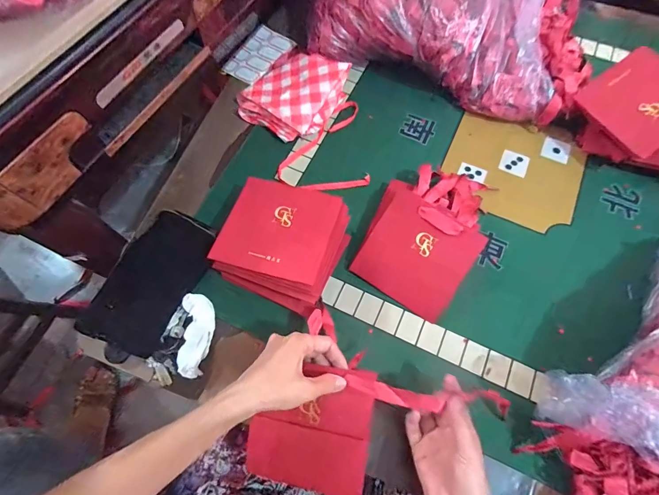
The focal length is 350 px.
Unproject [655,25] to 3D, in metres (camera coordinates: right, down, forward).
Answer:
(0.691, -0.470, 0.752)

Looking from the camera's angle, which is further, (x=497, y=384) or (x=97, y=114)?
(x=497, y=384)

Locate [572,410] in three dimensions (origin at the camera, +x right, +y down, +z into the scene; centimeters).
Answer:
(27.3, 18.2, 39.7)

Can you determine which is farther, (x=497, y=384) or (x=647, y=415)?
(x=497, y=384)

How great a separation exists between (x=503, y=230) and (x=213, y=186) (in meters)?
0.463

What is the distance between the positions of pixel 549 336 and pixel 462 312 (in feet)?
0.384

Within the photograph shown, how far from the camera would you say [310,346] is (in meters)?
0.389

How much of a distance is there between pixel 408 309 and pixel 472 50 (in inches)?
16.77

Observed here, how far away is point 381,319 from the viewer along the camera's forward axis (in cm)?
49.8

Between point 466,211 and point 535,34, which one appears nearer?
point 466,211

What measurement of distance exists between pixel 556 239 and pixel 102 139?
63.8 cm

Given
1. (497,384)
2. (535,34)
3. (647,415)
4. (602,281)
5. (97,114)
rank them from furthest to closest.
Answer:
1. (535,34)
2. (602,281)
3. (497,384)
4. (97,114)
5. (647,415)

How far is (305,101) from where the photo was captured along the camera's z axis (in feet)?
1.904

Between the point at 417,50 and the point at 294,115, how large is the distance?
22.6 cm

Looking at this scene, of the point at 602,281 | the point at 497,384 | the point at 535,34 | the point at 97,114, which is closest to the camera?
the point at 97,114

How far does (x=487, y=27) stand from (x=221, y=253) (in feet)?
1.779

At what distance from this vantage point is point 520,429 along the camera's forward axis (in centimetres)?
42.7

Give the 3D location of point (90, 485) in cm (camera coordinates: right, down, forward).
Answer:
(-20.6, 20.5, 30.6)

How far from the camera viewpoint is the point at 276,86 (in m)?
0.606

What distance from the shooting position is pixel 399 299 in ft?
1.645

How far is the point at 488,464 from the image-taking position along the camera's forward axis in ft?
1.442

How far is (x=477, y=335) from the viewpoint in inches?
19.06

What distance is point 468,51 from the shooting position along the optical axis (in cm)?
56.9
